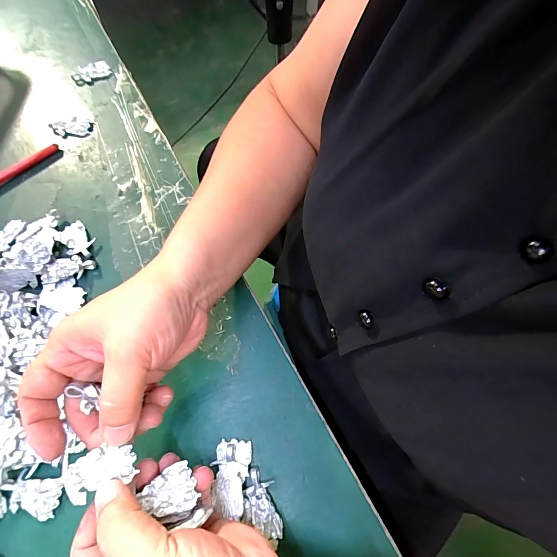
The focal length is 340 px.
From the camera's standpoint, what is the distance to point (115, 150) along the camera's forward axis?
36.2 centimetres

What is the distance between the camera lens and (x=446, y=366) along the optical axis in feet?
0.533

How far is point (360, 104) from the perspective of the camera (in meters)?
0.194

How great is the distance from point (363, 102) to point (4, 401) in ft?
1.013

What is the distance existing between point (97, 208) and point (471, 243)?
0.322 m

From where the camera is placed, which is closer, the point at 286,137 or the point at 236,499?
the point at 236,499

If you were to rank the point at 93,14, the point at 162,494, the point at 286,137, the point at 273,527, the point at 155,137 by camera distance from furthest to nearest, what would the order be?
the point at 93,14, the point at 155,137, the point at 286,137, the point at 273,527, the point at 162,494

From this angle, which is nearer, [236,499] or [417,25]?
[417,25]

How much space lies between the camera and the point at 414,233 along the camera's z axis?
0.164m

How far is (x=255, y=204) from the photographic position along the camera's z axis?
263 millimetres

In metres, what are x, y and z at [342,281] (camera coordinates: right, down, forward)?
(0.038, 0.002, 0.205)

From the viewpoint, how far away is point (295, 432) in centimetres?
25.1

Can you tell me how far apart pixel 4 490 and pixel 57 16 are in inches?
21.01

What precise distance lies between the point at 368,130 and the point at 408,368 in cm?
12.9

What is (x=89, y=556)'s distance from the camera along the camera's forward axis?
16.9 cm

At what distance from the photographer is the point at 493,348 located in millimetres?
148

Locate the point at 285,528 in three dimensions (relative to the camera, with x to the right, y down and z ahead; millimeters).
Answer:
(4, 165, 227)

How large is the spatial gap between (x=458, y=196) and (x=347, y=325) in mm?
95

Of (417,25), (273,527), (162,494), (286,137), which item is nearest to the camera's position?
(417,25)

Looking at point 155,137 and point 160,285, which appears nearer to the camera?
point 160,285

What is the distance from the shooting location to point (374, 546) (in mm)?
223

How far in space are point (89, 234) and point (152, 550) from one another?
0.260m

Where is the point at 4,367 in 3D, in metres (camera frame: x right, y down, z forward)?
(-0.202, 0.066, 0.255)
